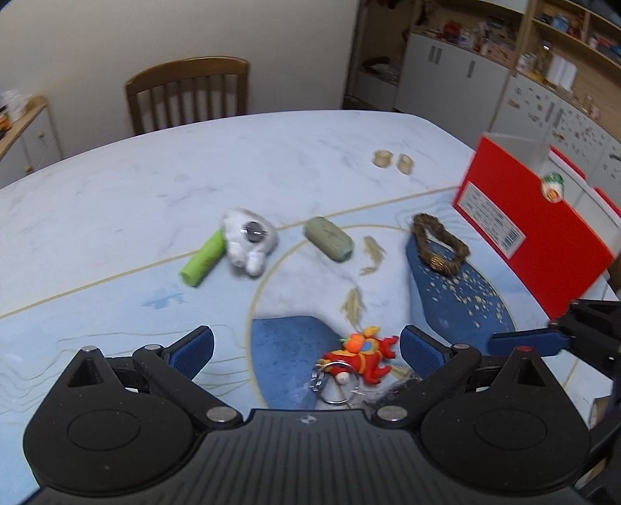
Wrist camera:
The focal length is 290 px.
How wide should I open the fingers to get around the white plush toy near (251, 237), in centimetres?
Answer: 4.6 centimetres
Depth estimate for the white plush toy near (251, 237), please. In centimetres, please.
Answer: 23.4 centimetres
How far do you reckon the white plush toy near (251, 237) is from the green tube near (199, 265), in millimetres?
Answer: 49 millimetres
